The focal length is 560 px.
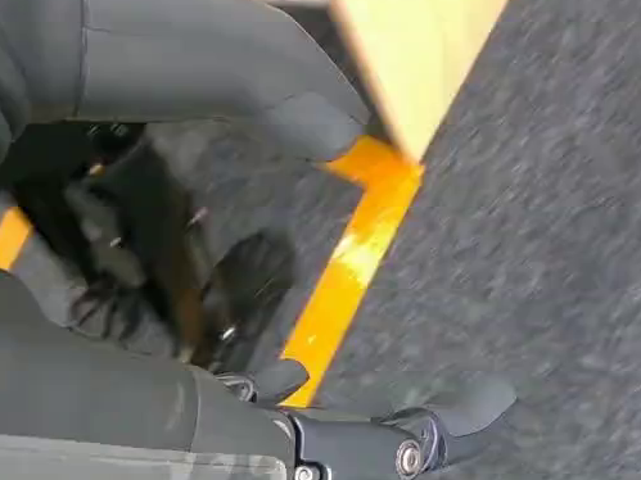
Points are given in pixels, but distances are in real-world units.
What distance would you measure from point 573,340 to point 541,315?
0.146 ft

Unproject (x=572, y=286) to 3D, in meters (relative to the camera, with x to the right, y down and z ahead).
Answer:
(0.290, 0.054, 0.617)

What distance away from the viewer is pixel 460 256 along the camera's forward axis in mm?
670

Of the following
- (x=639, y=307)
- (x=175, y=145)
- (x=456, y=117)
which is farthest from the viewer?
(x=175, y=145)

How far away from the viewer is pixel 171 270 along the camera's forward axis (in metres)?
0.533

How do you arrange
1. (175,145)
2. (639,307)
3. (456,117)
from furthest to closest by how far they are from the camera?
(175,145), (456,117), (639,307)

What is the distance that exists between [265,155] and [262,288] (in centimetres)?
19.4

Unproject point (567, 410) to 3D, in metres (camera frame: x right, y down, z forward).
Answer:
(0.270, 0.187, 0.584)

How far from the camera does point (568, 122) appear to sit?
664 mm

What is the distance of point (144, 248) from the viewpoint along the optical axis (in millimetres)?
488

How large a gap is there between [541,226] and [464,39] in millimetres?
247

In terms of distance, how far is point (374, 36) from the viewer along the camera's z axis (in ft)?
1.625

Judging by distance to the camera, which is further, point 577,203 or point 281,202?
point 281,202

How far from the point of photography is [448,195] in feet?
2.276

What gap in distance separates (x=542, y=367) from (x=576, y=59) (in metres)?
0.387

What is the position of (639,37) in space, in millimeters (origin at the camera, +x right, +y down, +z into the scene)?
(394, -251, 658)

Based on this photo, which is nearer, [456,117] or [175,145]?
[456,117]

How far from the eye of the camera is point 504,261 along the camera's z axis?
25.61 inches

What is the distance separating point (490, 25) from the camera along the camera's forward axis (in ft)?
2.351

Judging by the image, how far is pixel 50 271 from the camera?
87.6 centimetres

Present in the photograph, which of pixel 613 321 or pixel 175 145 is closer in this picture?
pixel 613 321

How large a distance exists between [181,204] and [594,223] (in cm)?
45.8

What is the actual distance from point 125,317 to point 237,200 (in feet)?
0.726
